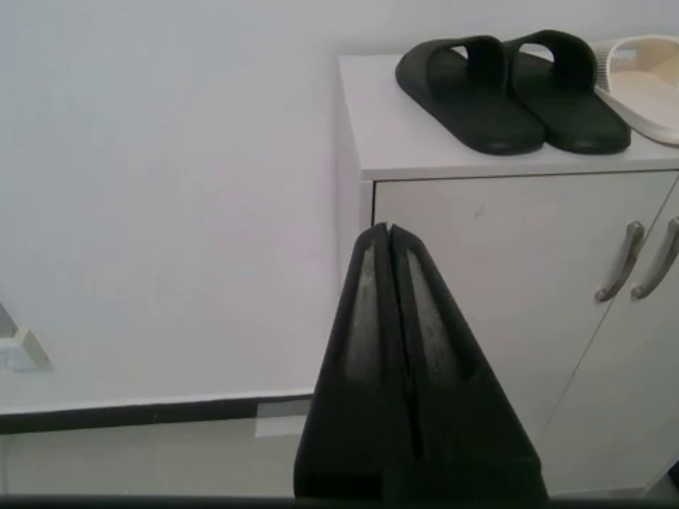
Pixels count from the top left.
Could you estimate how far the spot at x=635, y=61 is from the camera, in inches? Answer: 15.9in
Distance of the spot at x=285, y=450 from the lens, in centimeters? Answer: 85.0cm
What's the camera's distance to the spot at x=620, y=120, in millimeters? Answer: 340mm
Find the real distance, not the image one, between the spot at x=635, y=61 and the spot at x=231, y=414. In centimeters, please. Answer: 82.7cm
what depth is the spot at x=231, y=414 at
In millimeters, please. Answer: 882mm
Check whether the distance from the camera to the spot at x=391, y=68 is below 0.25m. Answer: No
